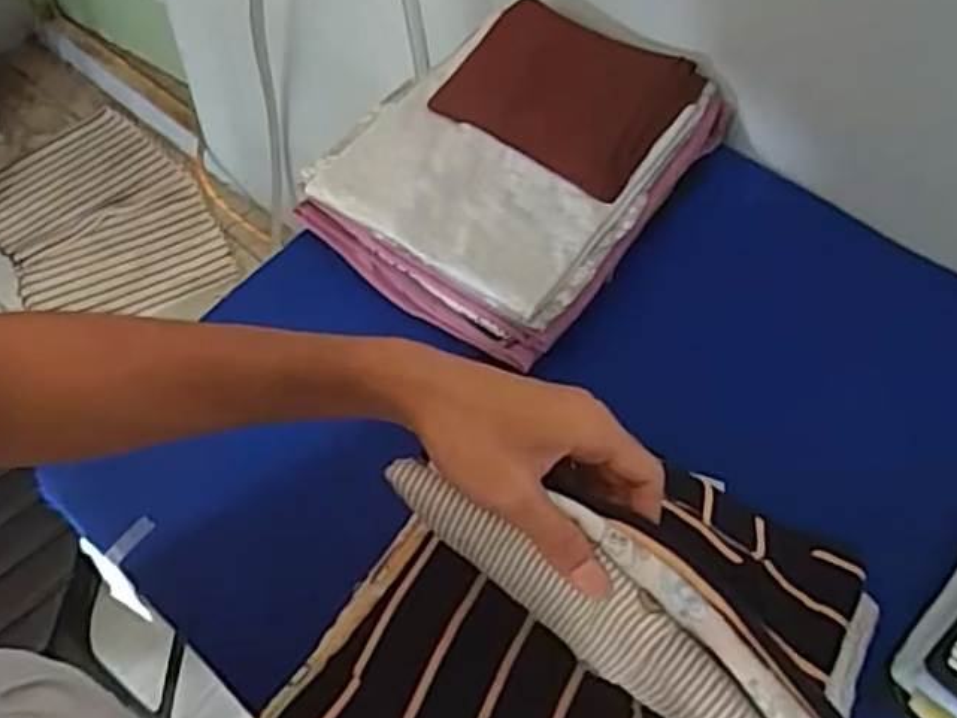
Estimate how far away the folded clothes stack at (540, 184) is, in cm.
77.5
